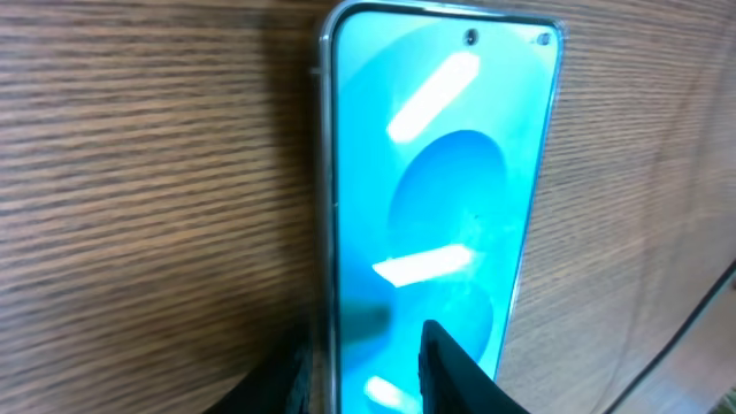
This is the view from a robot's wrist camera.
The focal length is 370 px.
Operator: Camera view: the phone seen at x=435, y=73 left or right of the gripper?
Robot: The lateral correction needed for the phone seen at x=435, y=73 is to the right.
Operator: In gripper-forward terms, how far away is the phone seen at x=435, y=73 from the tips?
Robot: Only counting the approach direction, the phone seen at x=435, y=73 is forward of the fingertip plane by 1.6 centimetres.
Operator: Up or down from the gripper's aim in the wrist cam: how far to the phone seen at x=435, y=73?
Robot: The TCP, moving up or down in the tool frame to center on the phone seen at x=435, y=73, needs to go 6.3 centimetres up.
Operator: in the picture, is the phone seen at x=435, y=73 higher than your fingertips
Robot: Yes.
